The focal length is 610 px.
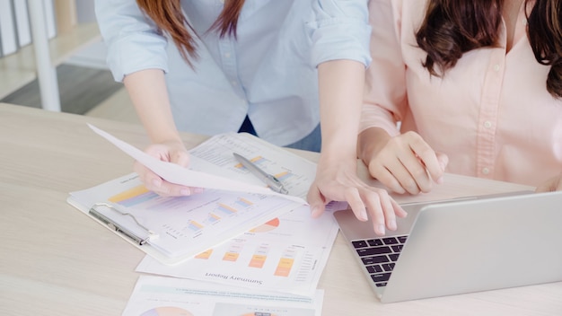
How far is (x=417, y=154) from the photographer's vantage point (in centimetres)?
91

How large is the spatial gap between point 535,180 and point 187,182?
67 centimetres

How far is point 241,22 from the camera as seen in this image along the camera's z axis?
1.20 m

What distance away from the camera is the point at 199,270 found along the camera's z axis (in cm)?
74

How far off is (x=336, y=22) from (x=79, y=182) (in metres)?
0.51

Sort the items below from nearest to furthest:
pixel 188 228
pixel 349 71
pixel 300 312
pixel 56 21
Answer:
1. pixel 300 312
2. pixel 188 228
3. pixel 349 71
4. pixel 56 21

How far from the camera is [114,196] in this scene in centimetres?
91

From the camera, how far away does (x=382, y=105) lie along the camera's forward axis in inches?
48.1

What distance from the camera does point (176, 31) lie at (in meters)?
1.10

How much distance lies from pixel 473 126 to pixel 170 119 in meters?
0.55

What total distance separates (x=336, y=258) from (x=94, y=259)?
30 cm

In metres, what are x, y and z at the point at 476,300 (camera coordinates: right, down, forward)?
(0.22, 0.16, 0.70)

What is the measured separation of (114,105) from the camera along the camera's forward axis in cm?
299

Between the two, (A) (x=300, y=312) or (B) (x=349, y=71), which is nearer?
(A) (x=300, y=312)

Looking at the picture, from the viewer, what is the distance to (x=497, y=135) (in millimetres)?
1129

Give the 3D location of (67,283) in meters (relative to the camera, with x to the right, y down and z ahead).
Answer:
(-0.25, 0.15, 0.72)

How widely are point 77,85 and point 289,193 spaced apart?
2521 millimetres

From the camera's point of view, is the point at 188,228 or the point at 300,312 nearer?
the point at 300,312

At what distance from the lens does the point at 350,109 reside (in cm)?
104

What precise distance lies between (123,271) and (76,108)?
7.69 feet

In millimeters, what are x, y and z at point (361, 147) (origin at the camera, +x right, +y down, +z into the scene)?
(144, -19, 1102)

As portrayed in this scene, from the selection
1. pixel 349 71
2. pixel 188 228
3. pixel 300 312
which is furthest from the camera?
pixel 349 71
